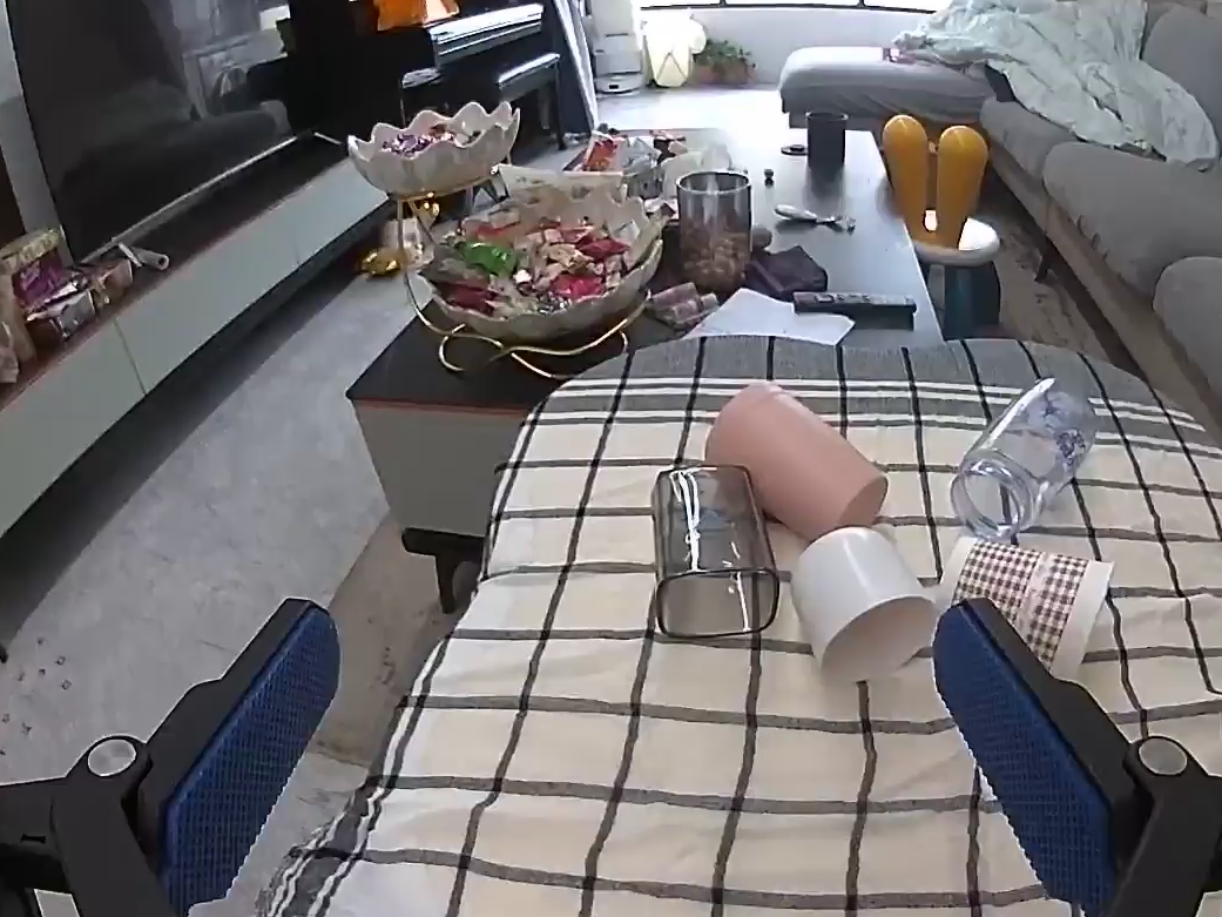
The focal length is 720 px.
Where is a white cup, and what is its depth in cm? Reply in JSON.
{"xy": [863, 607], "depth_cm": 32.7}
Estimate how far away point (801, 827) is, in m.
0.292
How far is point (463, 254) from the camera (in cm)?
81.9
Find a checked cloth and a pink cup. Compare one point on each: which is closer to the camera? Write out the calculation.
Checked cloth: pixel (621, 877), depth ≈ 27.8 cm
Pink cup: pixel (817, 485), depth ≈ 41.9 cm
Compare the depths: 27.8 < 41.9
Closer to the camera: checked cloth
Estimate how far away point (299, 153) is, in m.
2.103
